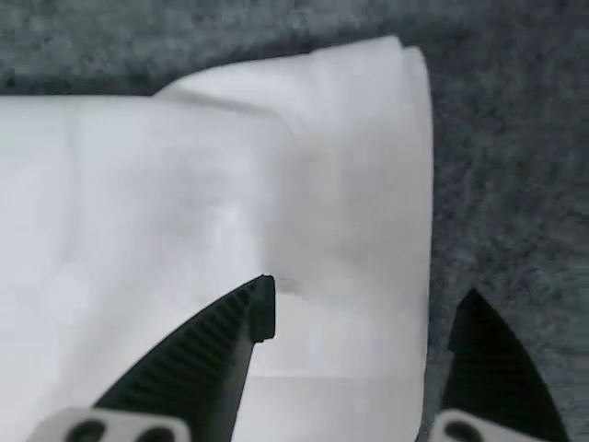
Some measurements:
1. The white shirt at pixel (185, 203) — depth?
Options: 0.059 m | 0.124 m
0.124 m
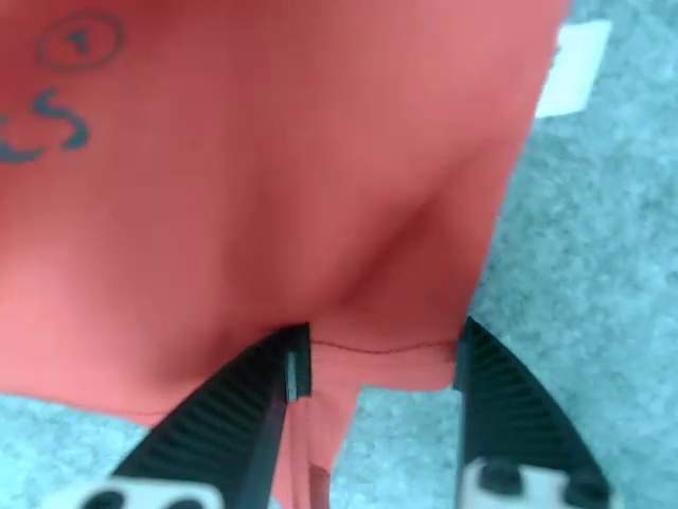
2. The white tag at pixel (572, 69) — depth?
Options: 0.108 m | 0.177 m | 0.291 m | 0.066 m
0.108 m
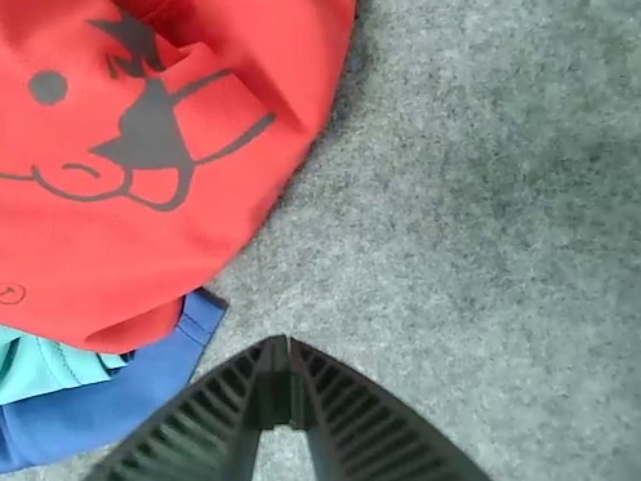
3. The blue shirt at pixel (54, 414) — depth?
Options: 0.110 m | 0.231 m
0.231 m
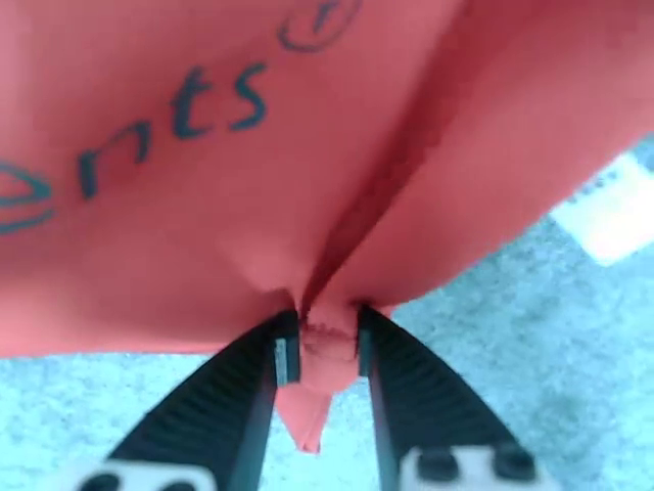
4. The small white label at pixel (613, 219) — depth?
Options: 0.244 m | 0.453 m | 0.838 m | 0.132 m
0.132 m
